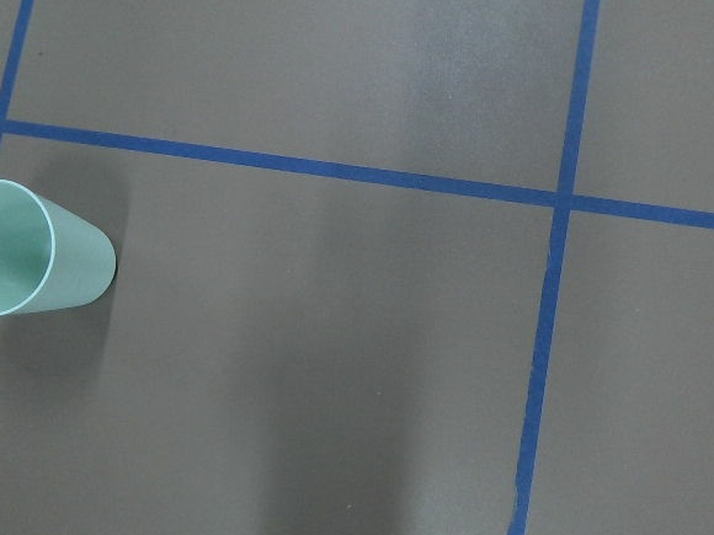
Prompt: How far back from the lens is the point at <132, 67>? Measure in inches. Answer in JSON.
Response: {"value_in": 16.3}

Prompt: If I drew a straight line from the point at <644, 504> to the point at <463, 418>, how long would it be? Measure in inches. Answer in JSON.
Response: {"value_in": 4.9}

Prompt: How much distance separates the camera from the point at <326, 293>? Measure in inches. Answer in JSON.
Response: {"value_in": 15.1}

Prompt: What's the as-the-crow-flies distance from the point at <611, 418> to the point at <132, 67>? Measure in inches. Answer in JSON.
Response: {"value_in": 16.0}

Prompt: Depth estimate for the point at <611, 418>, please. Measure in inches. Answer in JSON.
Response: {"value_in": 14.2}

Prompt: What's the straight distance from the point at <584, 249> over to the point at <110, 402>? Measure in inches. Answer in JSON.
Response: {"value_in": 13.2}

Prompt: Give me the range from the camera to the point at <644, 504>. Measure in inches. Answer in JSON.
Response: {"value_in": 13.9}

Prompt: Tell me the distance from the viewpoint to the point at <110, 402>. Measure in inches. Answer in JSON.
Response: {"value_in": 15.4}

